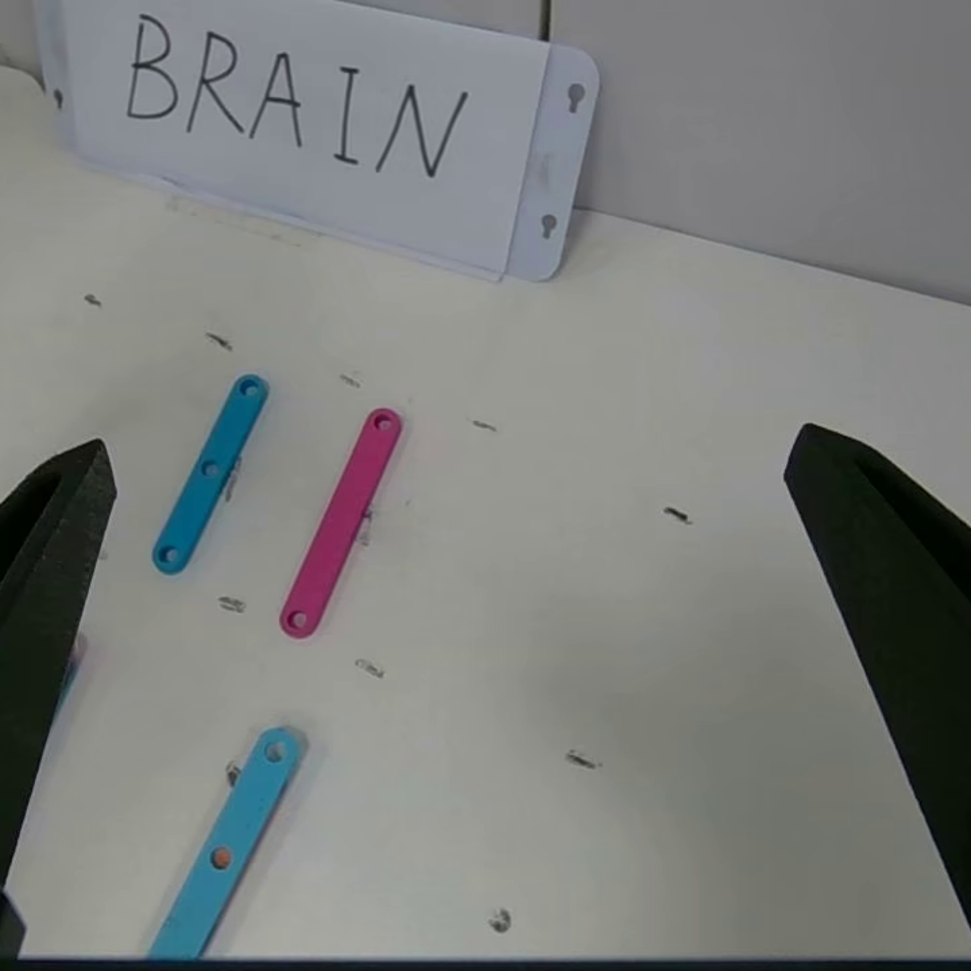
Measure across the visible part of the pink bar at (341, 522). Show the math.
Actual size: about 12.9 cm
Edge pixels: (292, 636), (390, 410)
Size in the image = sqrt((390 - 292)^2 + (636 - 410)^2) = 246 px
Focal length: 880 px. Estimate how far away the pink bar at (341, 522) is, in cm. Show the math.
Depth = focal length * actual size / size in the image = 880 * 12.9 / 246 = 46.1 cm
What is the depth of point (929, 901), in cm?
34.9
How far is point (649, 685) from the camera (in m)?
0.397
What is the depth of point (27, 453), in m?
0.490
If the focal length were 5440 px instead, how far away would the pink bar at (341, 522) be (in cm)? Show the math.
Depth = focal length * actual size / size in the image = 5440 * 12.9 / 246 = 285.3 cm
